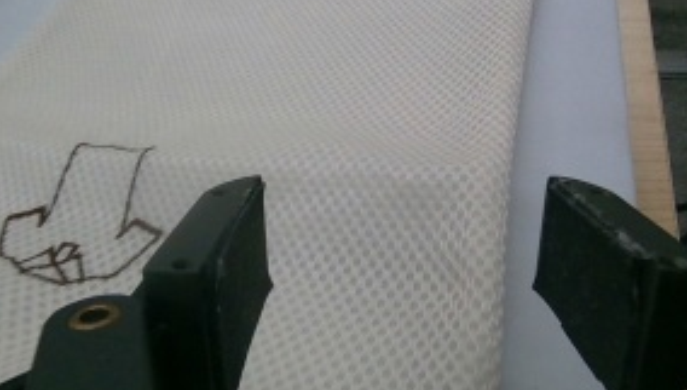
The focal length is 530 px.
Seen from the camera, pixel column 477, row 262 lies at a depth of 159 millimeters.
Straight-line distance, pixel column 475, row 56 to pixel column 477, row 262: 107 millimeters.
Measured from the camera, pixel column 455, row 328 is 147 millimeters away.
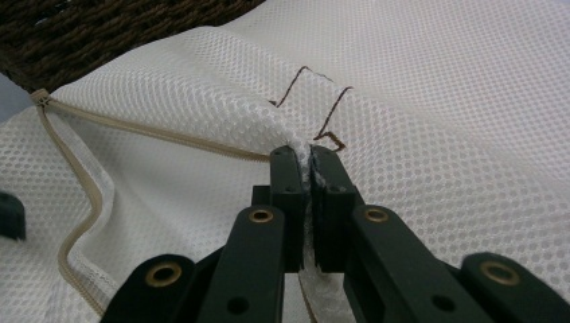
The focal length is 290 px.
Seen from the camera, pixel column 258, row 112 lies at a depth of 114 millimeters.
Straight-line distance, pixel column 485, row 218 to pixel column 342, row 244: 60 millimeters.
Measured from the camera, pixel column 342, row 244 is 80 millimeters away.
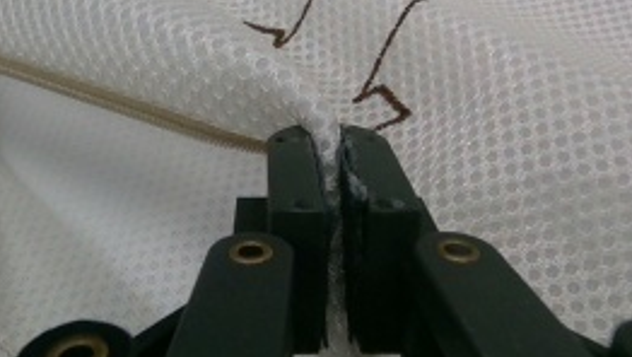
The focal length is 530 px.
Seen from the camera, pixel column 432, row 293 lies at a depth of 68 millimeters.
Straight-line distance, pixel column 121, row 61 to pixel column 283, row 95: 45 millimeters.
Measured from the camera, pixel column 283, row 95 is 111 millimeters away.
